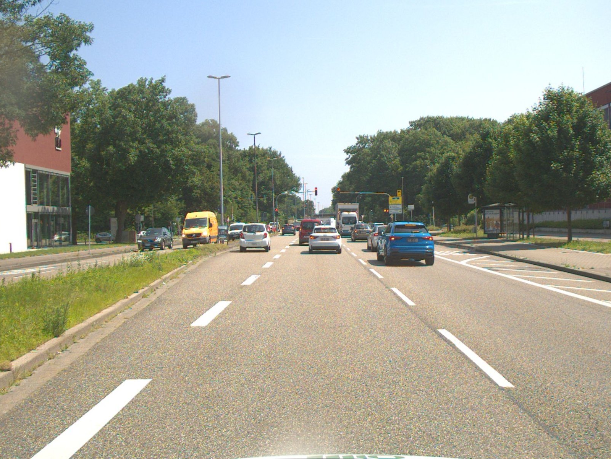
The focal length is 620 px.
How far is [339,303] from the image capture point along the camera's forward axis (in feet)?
38.7

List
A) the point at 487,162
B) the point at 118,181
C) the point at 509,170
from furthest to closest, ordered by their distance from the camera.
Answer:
the point at 118,181 → the point at 487,162 → the point at 509,170

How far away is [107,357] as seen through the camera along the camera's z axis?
7.08 m

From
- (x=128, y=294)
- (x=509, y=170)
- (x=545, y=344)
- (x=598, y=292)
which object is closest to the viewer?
(x=545, y=344)

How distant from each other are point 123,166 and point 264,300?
47.1 meters

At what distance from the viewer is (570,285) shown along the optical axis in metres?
15.1

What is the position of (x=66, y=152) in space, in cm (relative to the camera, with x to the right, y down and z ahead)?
(-2457, -756, 6413)

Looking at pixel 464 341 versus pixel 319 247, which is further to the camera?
pixel 319 247

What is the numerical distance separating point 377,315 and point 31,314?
17.3 ft

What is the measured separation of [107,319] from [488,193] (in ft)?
119

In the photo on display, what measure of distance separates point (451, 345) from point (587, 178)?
2736 centimetres

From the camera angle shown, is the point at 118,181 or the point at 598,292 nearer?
the point at 598,292

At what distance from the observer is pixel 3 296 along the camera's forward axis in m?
9.98

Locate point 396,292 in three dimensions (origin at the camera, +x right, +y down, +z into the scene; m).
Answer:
(2.04, 1.34, 13.83)

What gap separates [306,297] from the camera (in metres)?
12.8

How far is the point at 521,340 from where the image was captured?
796 centimetres

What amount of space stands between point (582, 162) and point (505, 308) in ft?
79.3

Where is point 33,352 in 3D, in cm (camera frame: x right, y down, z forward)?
(-299, 129, 687)

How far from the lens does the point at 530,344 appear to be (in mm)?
7864

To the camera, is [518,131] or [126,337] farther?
[518,131]

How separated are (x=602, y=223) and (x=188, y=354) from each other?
155 feet

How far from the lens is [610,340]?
26.2 feet

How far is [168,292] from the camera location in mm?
13998
